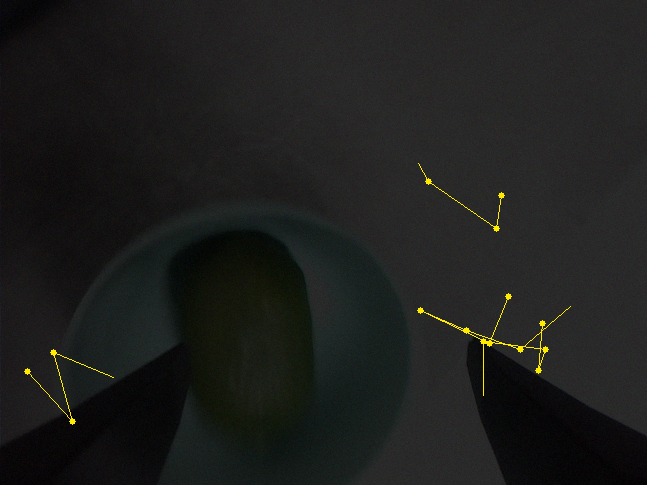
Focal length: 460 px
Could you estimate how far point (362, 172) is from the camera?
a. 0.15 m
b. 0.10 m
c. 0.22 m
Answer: c
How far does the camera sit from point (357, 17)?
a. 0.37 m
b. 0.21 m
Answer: b
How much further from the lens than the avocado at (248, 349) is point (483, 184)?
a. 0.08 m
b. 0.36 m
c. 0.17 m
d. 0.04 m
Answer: a
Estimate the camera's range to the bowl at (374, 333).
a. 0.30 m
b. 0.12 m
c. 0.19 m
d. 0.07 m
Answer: c
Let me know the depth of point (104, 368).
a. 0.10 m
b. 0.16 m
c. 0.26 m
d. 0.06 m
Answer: b
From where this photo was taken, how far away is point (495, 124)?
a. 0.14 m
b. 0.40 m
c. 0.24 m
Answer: c
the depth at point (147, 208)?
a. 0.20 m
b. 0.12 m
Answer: a
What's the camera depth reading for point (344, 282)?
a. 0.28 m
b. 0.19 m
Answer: b
